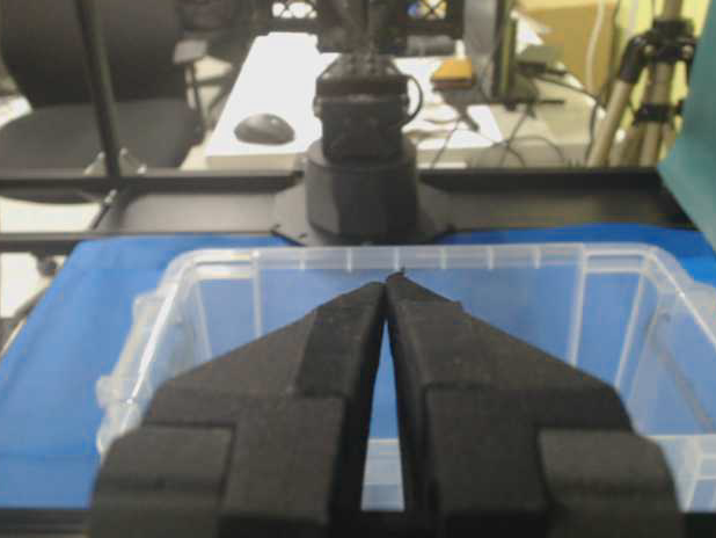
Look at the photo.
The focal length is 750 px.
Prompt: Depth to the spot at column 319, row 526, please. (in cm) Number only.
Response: 7.9

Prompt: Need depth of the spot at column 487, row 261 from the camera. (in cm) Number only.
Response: 44.4

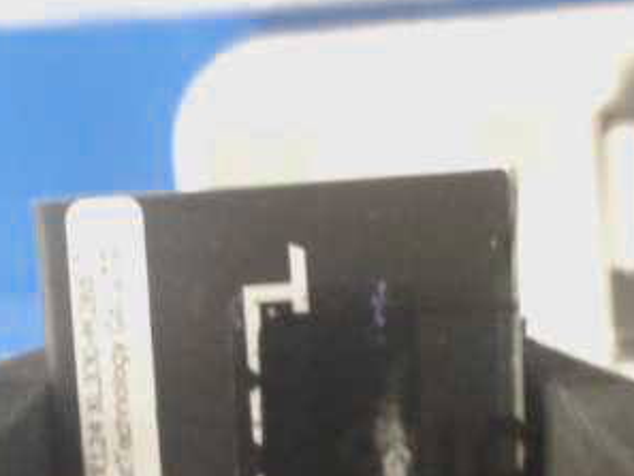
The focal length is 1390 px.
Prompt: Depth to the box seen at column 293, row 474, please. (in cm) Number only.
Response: 13.2

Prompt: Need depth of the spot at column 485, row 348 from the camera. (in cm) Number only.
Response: 13.2

